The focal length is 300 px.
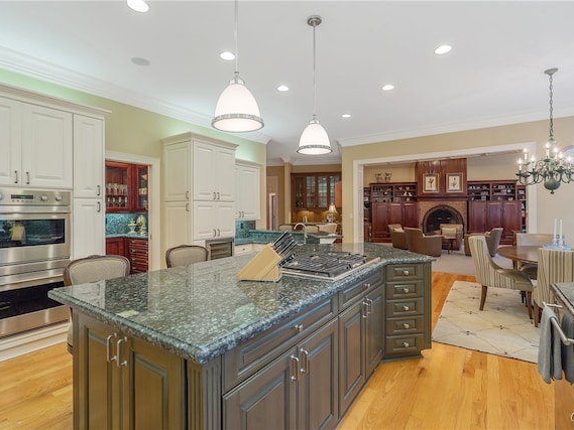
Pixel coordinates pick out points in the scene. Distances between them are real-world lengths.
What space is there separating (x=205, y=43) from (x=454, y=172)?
30.3 feet

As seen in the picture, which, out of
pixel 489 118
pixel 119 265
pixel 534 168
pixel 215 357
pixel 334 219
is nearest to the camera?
pixel 215 357

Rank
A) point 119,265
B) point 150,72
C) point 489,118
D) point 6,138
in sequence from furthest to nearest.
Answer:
point 489,118 > point 150,72 > point 6,138 > point 119,265

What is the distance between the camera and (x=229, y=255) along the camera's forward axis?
183 inches

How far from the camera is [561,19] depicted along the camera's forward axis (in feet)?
7.96

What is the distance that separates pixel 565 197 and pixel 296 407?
547 centimetres

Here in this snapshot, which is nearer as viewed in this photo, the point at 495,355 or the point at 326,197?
the point at 495,355

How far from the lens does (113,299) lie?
1.42m

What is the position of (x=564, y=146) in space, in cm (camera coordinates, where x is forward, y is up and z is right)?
(456, 106, 427)

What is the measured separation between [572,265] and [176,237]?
448 cm

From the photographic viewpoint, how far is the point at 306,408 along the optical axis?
1453mm

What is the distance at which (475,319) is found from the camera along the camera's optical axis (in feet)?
11.9

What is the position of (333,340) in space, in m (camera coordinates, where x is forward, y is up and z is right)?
(1.69, -0.72, 0.26)

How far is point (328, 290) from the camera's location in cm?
156

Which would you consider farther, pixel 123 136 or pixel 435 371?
pixel 123 136

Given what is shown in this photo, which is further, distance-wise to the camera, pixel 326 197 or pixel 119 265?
pixel 326 197

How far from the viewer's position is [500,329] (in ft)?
10.8

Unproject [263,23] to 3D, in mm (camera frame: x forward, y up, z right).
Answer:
(2470, 1587, -191)

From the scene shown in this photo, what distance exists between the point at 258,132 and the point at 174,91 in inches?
90.6

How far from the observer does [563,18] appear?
95.2 inches

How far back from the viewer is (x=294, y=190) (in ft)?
32.9

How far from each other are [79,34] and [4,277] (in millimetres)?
2233

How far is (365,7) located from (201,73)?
1.92m
